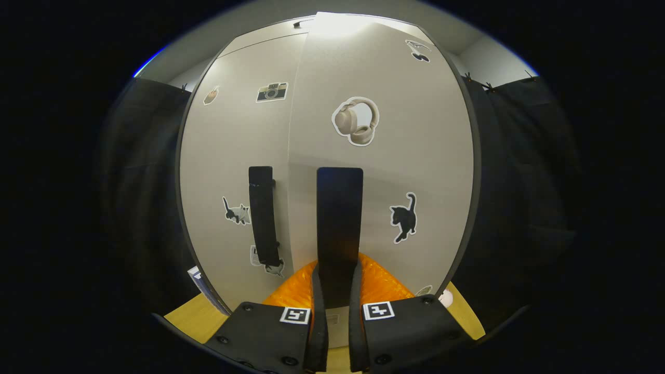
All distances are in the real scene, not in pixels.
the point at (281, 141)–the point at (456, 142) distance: 22 cm
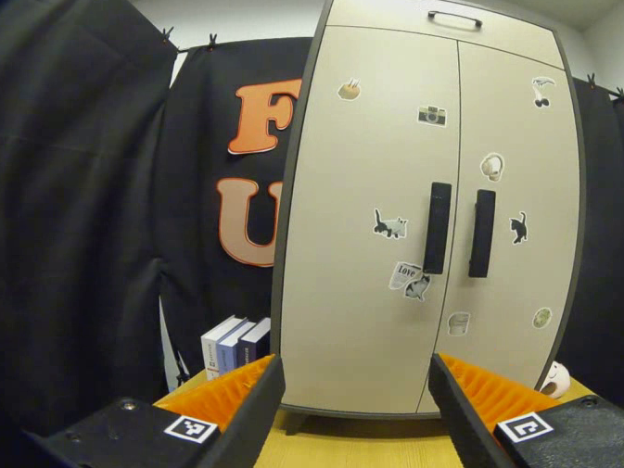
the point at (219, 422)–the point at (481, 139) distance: 50 cm
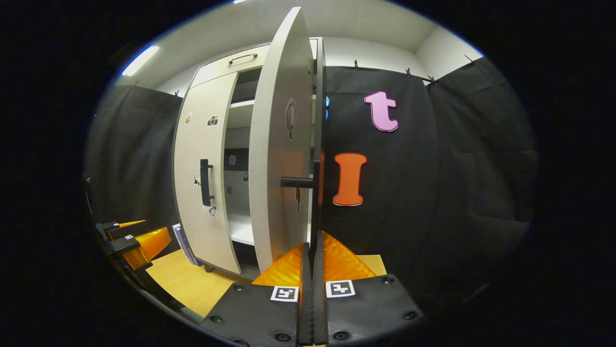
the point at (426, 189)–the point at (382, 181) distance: 24 cm
